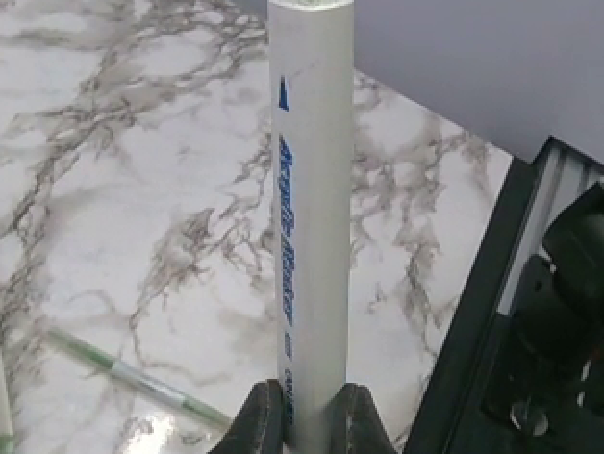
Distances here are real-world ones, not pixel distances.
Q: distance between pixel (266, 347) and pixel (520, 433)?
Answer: About 194 millimeters.
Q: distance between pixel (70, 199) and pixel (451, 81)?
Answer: About 456 millimeters.
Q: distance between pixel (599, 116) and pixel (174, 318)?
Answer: About 523 millimeters.
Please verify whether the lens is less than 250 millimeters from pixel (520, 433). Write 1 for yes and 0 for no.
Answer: 0
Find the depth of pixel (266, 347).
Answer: About 515 millimeters.
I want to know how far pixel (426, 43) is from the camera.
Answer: About 826 millimeters.
